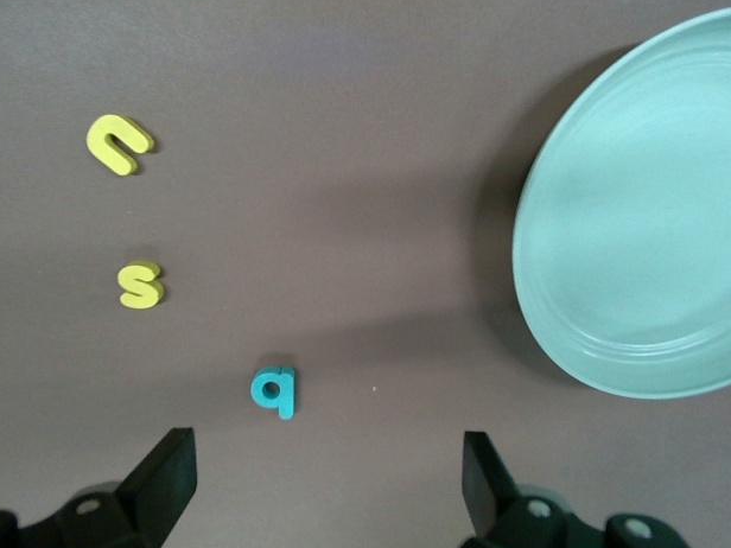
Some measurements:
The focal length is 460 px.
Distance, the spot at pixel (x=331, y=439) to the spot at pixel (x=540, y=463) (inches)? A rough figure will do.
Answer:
It's about 6 inches.
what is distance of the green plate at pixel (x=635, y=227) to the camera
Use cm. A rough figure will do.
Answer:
Its depth is about 25 centimeters.
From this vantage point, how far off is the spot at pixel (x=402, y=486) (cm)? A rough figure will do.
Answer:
That's 31 centimeters.
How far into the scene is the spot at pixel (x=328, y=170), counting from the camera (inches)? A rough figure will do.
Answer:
Depth: 9 inches.
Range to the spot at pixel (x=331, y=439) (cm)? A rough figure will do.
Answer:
29 centimeters.
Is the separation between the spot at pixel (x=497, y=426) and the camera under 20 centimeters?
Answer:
No
